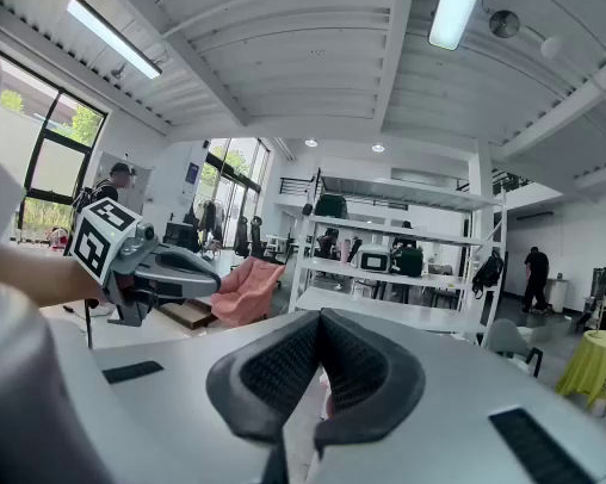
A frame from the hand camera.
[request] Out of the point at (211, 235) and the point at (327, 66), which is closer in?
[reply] the point at (327, 66)
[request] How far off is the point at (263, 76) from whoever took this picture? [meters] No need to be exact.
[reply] around 1.5 metres
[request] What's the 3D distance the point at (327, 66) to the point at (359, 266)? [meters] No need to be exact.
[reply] around 2.0 metres
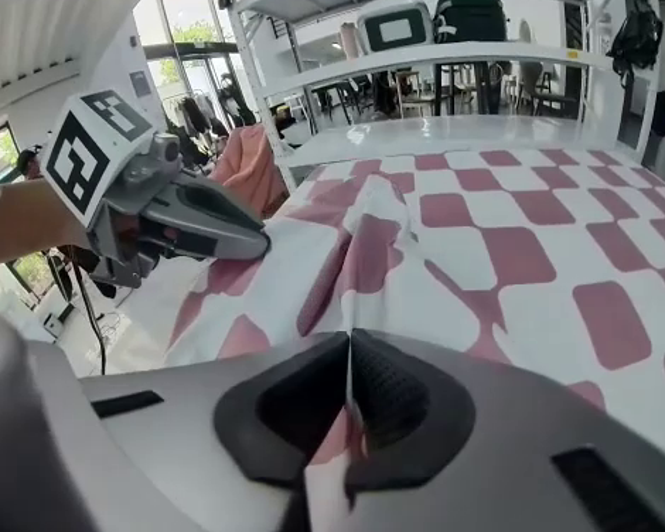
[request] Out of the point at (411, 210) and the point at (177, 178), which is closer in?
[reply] the point at (177, 178)
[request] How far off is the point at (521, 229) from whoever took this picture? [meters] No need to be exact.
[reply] around 0.2 metres
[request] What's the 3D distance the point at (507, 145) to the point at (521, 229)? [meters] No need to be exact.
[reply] around 0.8 metres
